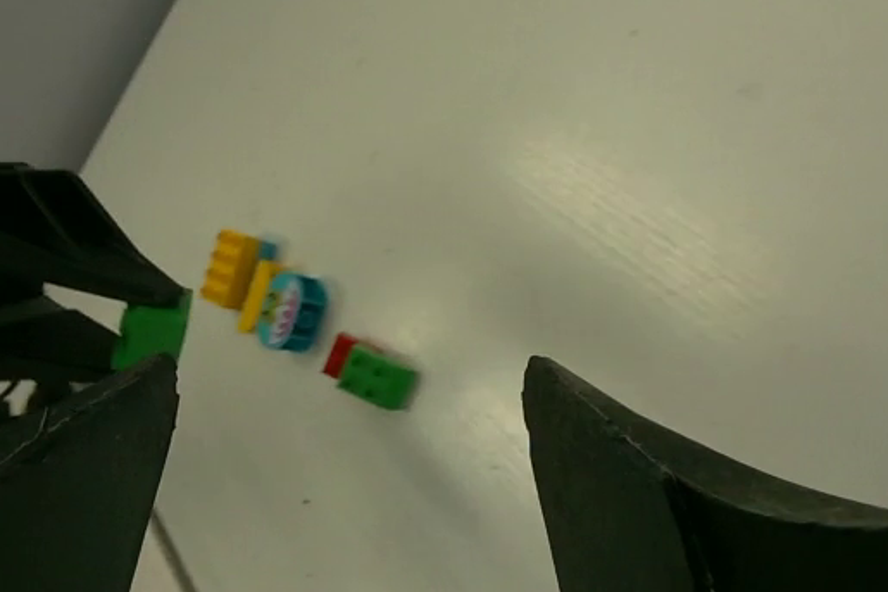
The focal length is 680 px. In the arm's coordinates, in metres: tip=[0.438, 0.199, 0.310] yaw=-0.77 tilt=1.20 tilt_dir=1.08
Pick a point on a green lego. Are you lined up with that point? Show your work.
Green lego: pixel (371, 375)
Going straight down, the gripper lands at: (679, 415)
Offset right in the picture: about -0.191 m
Offset up in the picture: about 0.032 m
Picture right, in the arm's axes = (cos(yaw), sin(yaw)) = (cos(-0.77), sin(-0.77)) = (0.718, -0.696)
Picture up, in the arm's axes = (-sin(yaw), cos(yaw)) = (0.696, 0.718)
Move = offset right * picture right + offset up * picture up = -0.191 * (0.718, -0.696) + 0.032 * (0.696, 0.718) = (-0.115, 0.156) m
New position = tip + move = (0.438, 0.199) + (-0.115, 0.156) = (0.323, 0.355) m
Length of the move = sqrt((-0.115)^2 + 0.156^2) = 0.194 m
Lined up (within 0.02 m)? 0.194 >= 0.02, so no
